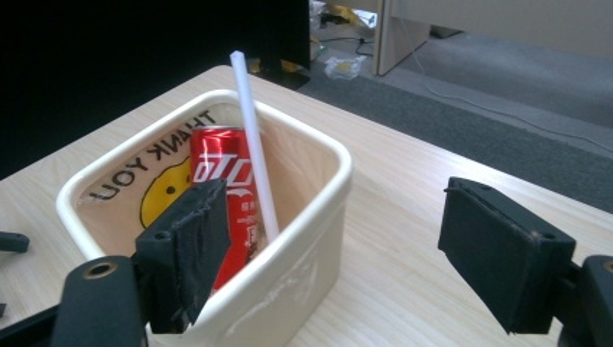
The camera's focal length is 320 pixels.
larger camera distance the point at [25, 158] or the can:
the point at [25, 158]
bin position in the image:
[318, 217]
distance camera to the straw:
24.5 cm
